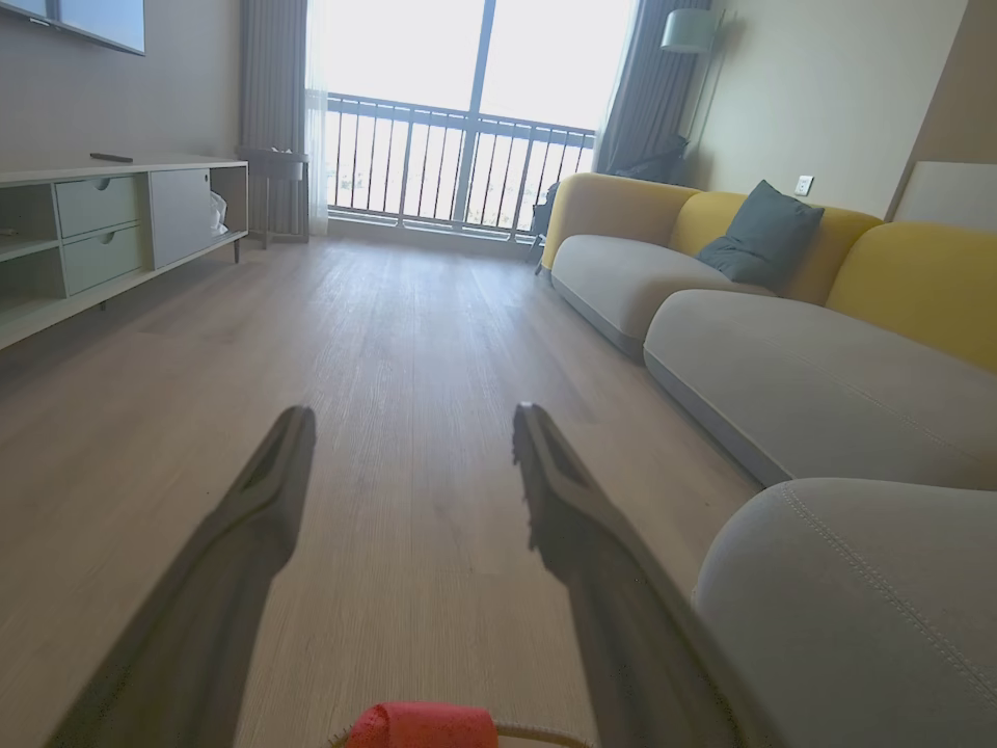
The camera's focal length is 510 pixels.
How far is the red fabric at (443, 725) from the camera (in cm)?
47.0
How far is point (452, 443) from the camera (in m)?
1.247
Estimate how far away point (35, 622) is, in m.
0.682
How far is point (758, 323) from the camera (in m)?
1.276
